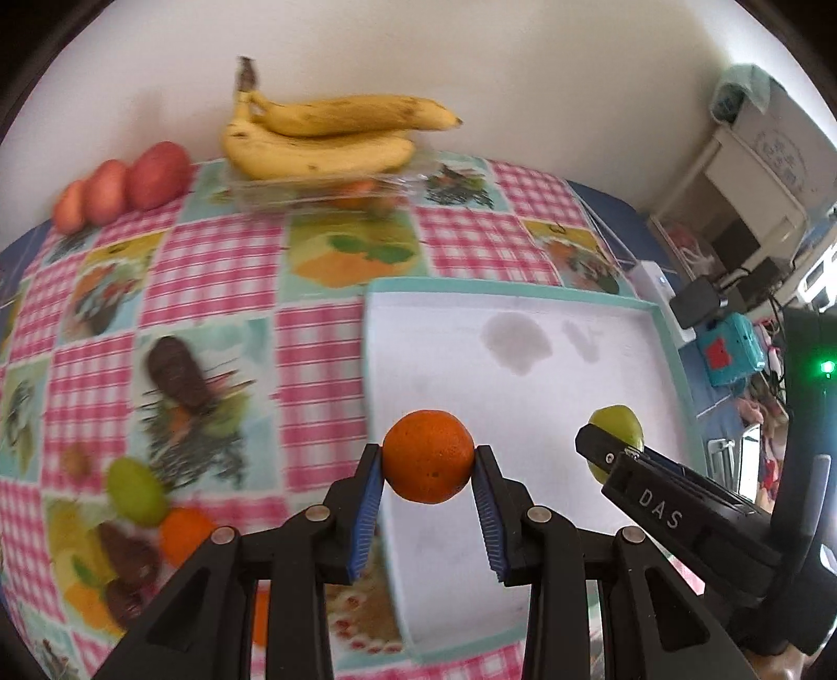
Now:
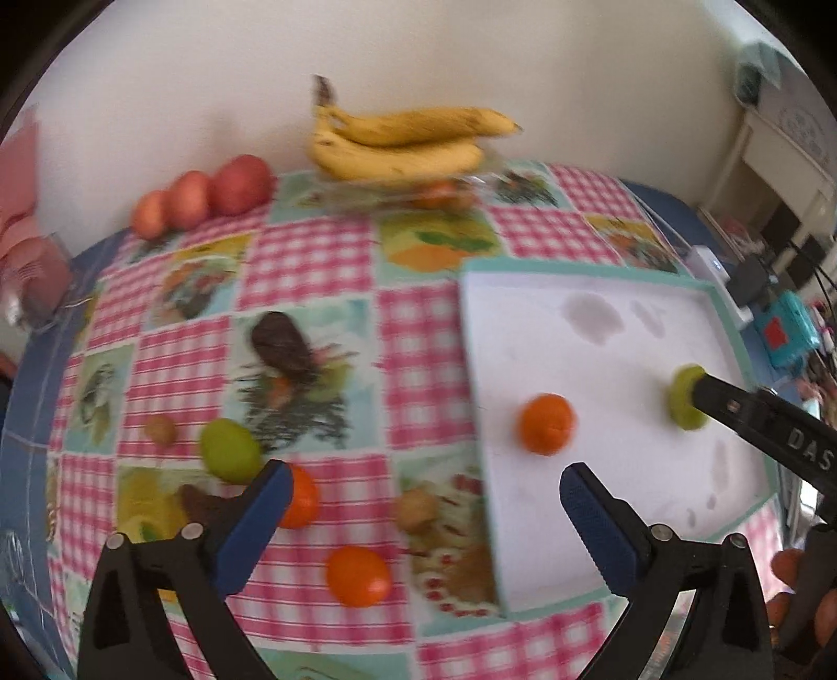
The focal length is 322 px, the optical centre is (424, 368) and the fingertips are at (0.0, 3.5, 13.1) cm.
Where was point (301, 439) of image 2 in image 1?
[202, 477]
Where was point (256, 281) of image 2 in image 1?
[159, 294]
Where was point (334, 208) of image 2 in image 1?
[245, 206]
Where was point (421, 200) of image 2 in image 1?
[339, 200]
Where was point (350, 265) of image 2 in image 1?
[254, 277]
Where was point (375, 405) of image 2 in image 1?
[273, 443]
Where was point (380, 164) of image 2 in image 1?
[295, 160]
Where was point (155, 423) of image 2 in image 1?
[70, 452]
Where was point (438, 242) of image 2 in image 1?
[352, 250]
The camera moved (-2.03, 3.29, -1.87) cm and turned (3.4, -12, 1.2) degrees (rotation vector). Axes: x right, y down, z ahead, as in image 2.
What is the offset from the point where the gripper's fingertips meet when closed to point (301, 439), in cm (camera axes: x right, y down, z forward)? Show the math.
In image 1: (202, 477)
Lens distortion: too large to triangulate
Depth ≈ 19.3 cm
Right of the camera ≈ -7.9 cm
Down from the camera ≈ 4.6 cm
From the fingertips = (right, down, depth) - fingertips = (-7.9, 4.6, 19.3) - (0.0, 3.5, 13.1) = (-7.9, 1.1, 6.2) cm
Would closing now pinch that exact spot? no
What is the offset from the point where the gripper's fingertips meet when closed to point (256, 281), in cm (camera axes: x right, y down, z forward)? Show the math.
In image 1: (159, 294)
Lens distortion: too large to triangulate
Depth ≈ 24.9 cm
Right of the camera ≈ -14.8 cm
Down from the camera ≈ -7.6 cm
From the fingertips = (right, down, depth) - fingertips = (-14.8, -7.6, 24.9) - (0.0, 3.5, 13.1) = (-14.8, -11.1, 11.8) cm
Would closing now pinch that exact spot? no
